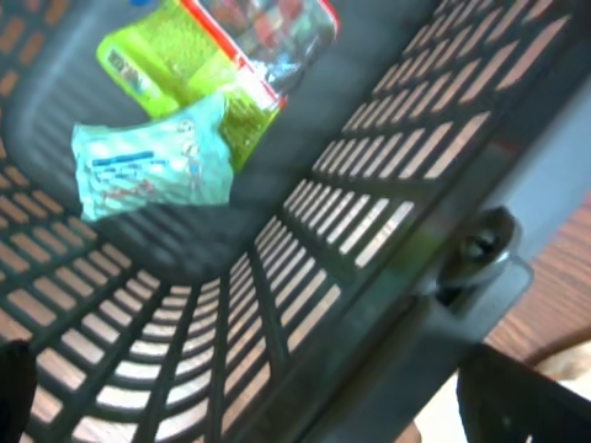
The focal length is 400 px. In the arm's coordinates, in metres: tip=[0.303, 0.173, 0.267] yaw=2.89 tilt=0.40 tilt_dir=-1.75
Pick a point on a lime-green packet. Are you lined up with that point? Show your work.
Lime-green packet: at (168, 60)
Spot straight below the gripper: (248, 246)
Error right in the image ≈ -0.065 m
Error up in the image ≈ 0.148 m
Image right, in the arm's axes = (cos(yaw), sin(yaw)) = (cos(2.89), sin(2.89)) = (-0.969, 0.249)
Image up, in the arm's axes = (-sin(yaw), cos(yaw)) = (-0.249, -0.969)
Move = error right × image right + error up × image up = -0.065 × (-0.969, 0.249) + 0.148 × (-0.249, -0.969) = (0.026, -0.160) m
Goal = tip + move = (0.303, 0.173) + (0.026, -0.160) = (0.329, 0.013) m
Length of the move = √(0.026² + (-0.160)²) = 0.162 m
Lined up (within 0.02 m)? 0.162 ≥ 0.02, so no
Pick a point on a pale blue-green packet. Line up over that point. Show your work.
Pale blue-green packet: at (153, 166)
Spot straight below the gripper: (248, 246)
Error right in the image ≈ -0.073 m
Error up in the image ≈ 0.064 m
Image right, in the arm's axes = (cos(yaw), sin(yaw)) = (cos(2.89), sin(2.89)) = (-0.969, 0.249)
Image up, in the arm's axes = (-sin(yaw), cos(yaw)) = (-0.249, -0.969)
Move = error right × image right + error up × image up = -0.073 × (-0.969, 0.249) + 0.064 × (-0.249, -0.969) = (0.055, -0.080) m
Goal = tip + move = (0.303, 0.173) + (0.055, -0.080) = (0.358, 0.093) m
Length of the move = √(0.055² + (-0.080)²) = 0.097 m
Already lined up (within 0.02 m)? 0.097 ≥ 0.02, so no
